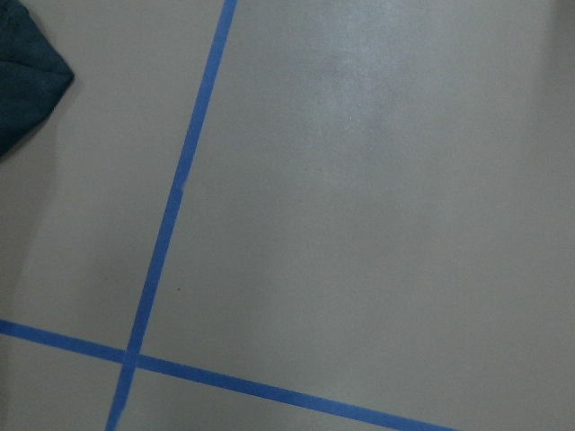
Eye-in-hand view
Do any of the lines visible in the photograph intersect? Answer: Yes, two of the lines intersect.
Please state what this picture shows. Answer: The picture shows a plain, pale surface crossed by two intersecting blue lines, with part of a dark, fabric-like item at the upper left edge.
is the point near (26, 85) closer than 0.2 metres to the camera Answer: No.
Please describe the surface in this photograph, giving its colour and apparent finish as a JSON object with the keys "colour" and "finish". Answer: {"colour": "grey", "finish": "smooth"}
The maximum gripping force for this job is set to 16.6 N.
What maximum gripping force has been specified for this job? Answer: 16.6 N
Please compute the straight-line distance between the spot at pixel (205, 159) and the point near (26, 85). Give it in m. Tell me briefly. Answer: Roughly 0.144 metres.
